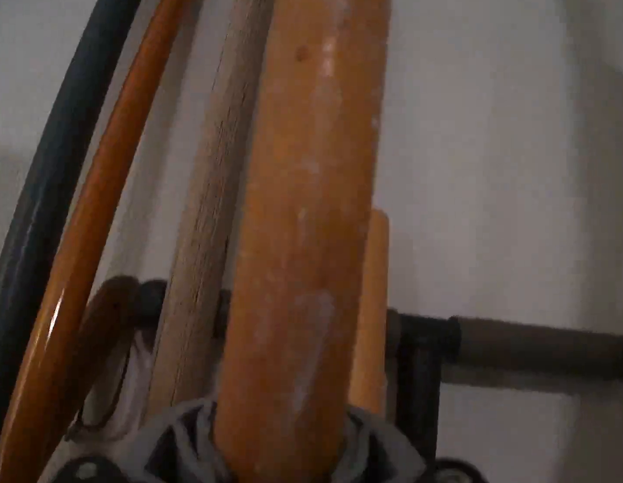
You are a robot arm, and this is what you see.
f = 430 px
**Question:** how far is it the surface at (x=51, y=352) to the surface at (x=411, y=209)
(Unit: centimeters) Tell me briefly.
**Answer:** The straight-line distance between the surface at (x=51, y=352) and the surface at (x=411, y=209) is 26.6 centimeters.

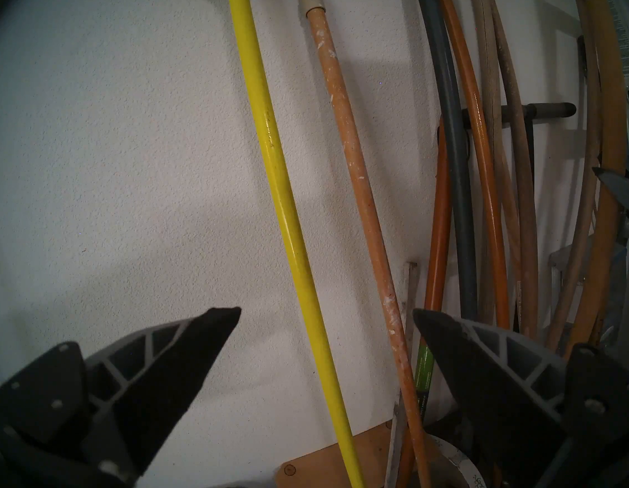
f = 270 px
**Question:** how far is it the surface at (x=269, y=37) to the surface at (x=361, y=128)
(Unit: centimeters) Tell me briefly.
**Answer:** The straight-line distance between the surface at (x=269, y=37) and the surface at (x=361, y=128) is 18.7 centimeters.

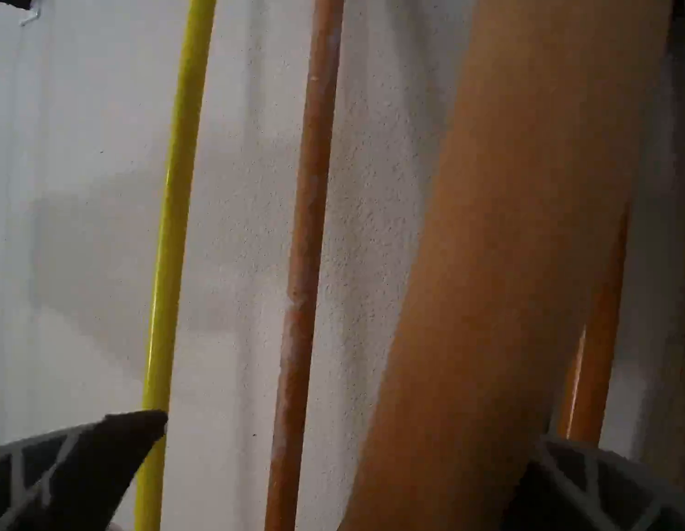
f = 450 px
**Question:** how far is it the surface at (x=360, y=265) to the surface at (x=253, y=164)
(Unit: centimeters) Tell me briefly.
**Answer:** The straight-line distance between the surface at (x=360, y=265) and the surface at (x=253, y=164) is 16.4 centimeters.

